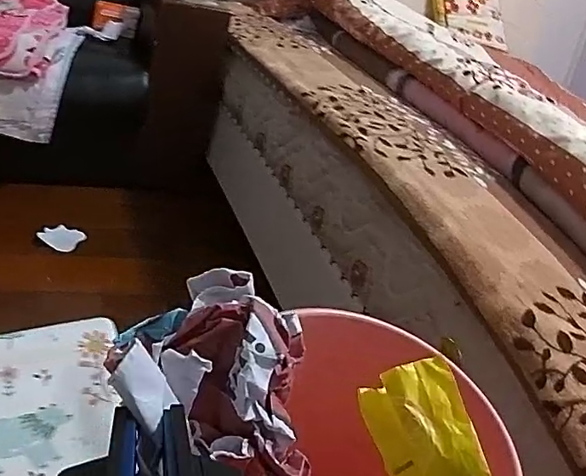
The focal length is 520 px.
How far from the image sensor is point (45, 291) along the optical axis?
38.94 inches

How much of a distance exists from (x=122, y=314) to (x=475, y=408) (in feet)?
2.678

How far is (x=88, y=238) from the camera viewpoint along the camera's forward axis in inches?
46.10

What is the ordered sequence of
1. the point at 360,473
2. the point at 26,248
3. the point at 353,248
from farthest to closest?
the point at 26,248
the point at 353,248
the point at 360,473

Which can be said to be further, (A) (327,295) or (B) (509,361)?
(A) (327,295)

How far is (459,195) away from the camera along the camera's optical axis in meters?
0.739

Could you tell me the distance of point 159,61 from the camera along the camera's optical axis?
1.215 metres

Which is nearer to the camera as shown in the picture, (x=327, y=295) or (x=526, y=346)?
(x=526, y=346)

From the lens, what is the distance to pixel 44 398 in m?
0.267

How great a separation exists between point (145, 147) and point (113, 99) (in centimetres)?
16.6

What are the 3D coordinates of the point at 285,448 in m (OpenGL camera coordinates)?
(0.000, -0.061, -0.146)

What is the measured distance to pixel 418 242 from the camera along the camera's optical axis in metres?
0.701

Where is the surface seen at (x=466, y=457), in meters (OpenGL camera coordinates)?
(0.072, -0.081, -0.185)

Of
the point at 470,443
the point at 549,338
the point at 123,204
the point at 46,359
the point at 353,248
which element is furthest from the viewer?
the point at 123,204

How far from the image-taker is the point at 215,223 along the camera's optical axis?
139.0 cm

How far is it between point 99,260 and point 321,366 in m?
0.866

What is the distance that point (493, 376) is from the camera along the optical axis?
556 mm

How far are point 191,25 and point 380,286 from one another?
2.674 ft

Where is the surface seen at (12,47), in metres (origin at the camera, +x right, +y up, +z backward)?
(-0.607, 0.457, -1.017)

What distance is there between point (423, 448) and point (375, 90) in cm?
99.6

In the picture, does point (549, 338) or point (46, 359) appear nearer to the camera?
point (46, 359)

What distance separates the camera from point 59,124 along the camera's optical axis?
118.7cm

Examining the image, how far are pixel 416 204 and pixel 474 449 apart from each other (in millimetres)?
539
